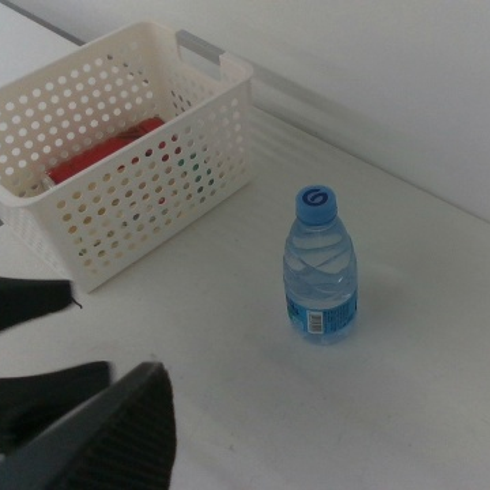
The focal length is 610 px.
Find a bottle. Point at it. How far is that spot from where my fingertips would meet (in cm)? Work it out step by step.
Where the fingertips would meet: at (357, 414), depth ≈ 11.9 cm
Bottle: at (320, 267), depth ≈ 49.2 cm
Forward = object depth - fingertip depth = 49.2 - 11.9 = 37.3 cm
Right of the fingertips ≈ -0.6 cm
Down from the fingertips ≈ -1.7 cm
Total distance = √(forward² + right² + down²) = √(37.3² + (-0.6)² + (-1.7)²) = 37.3 cm
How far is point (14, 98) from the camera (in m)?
0.622
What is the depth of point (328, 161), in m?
0.754
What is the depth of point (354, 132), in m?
0.736
